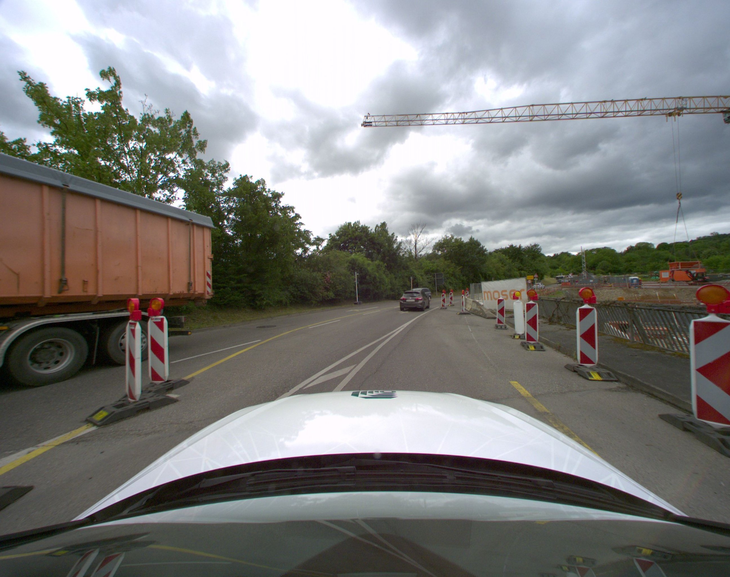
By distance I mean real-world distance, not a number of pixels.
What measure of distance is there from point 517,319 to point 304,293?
608 inches

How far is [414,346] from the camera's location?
7341 mm

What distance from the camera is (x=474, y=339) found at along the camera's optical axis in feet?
27.1

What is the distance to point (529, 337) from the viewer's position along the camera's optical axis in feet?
24.0

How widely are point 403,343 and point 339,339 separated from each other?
2096 millimetres

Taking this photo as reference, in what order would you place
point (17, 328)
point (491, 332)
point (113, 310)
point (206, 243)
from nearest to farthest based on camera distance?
point (17, 328) → point (113, 310) → point (206, 243) → point (491, 332)

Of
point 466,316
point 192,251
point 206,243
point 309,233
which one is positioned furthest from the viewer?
point 309,233

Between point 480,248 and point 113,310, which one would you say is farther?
point 480,248

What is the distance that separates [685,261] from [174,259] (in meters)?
57.0

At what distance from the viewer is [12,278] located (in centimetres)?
446

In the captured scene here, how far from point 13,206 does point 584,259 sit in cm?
7606

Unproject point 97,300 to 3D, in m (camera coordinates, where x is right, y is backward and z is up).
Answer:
(-6.07, -6.08, -0.30)

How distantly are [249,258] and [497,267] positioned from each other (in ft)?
197

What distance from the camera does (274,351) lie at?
697 centimetres

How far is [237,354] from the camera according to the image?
22.1 ft

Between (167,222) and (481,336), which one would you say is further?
(481,336)

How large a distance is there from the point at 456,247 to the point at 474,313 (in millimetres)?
39052

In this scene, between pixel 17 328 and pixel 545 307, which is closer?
pixel 17 328

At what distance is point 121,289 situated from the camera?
5.95 m

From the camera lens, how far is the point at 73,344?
17.1ft

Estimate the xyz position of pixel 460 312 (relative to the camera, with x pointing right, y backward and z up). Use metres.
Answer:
(5.74, -17.41, -1.63)

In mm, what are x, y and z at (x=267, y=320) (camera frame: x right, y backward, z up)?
(-5514, -14607, -1755)

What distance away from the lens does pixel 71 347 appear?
16.9 ft
